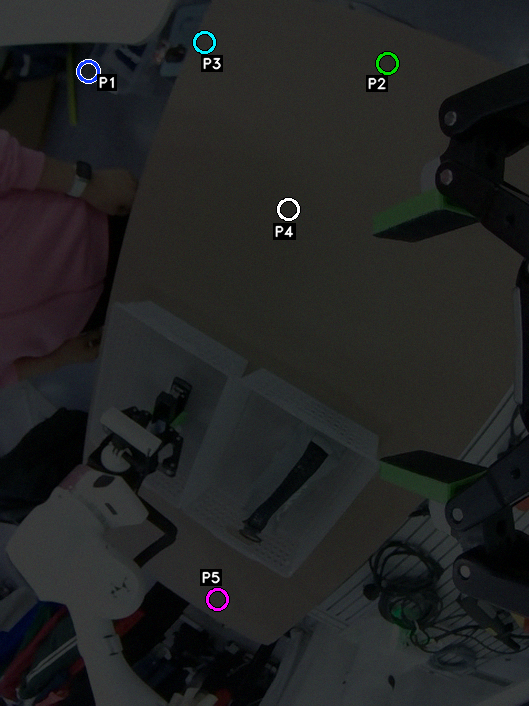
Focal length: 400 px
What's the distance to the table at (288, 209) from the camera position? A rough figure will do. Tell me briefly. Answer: The camera is 488 millimetres from the table at (288, 209).
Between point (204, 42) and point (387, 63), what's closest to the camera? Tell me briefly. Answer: That would be point (387, 63).
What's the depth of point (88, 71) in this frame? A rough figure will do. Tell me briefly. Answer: Estimated at 1393 millimetres.
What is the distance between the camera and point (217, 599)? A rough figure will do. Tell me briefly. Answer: Depth: 805 millimetres.
